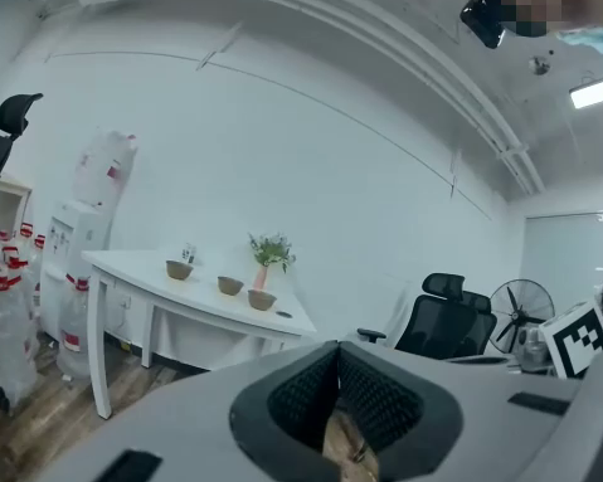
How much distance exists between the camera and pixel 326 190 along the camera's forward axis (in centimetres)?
128.2

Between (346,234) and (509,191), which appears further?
(509,191)

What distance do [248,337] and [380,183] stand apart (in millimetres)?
1464

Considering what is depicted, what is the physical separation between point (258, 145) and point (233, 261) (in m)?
0.77

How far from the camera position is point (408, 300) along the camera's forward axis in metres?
1.35

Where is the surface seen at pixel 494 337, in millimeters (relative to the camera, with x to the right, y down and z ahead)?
(1892, 998, 1180)

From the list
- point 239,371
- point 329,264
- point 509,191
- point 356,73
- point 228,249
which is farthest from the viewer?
point 509,191

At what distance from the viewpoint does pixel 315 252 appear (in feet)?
4.10

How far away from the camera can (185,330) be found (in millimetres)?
1098

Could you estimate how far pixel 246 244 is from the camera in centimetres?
118.0

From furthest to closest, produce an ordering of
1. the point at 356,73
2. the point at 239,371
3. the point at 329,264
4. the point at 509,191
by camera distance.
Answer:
the point at 509,191, the point at 356,73, the point at 329,264, the point at 239,371

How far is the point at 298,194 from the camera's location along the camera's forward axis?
1250 millimetres

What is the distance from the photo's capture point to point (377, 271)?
51.87 inches

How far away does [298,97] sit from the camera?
1.28 m

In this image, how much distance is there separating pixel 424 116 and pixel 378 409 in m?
2.34

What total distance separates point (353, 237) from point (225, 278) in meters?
0.87

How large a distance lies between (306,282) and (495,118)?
7.551ft

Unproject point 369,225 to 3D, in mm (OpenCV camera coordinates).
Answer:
(494, -113, 1324)

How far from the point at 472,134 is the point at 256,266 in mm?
2940

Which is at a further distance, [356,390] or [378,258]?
[378,258]

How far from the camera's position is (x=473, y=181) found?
5.236ft

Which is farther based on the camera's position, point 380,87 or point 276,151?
point 380,87

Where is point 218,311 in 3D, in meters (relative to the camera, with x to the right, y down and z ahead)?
(-0.268, 0.220, 0.574)
